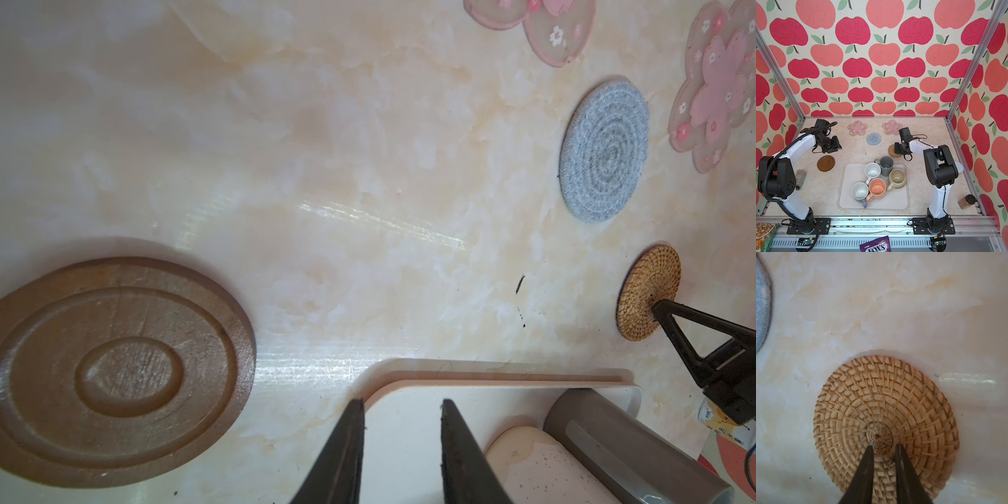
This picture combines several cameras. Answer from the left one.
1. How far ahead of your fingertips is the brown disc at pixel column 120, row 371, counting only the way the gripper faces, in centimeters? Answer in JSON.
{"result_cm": 4.0}
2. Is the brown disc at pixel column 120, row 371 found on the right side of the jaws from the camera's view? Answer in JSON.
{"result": false}
